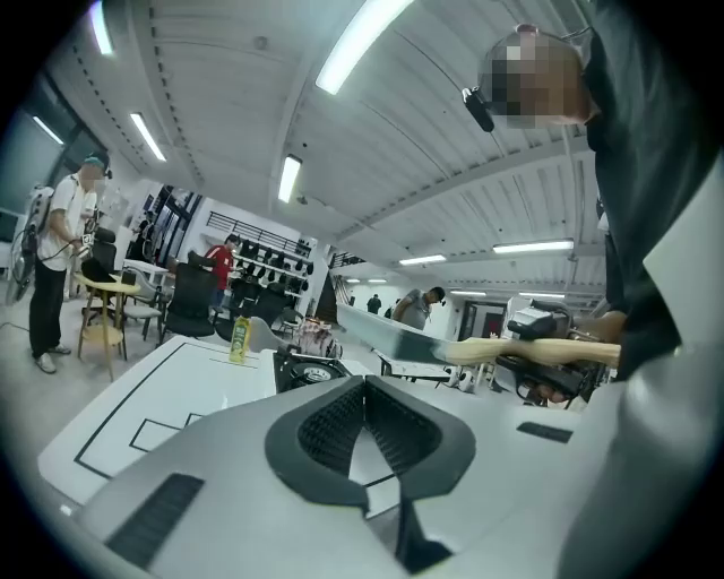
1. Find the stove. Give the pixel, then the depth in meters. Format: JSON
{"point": [303, 370], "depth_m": 0.38}
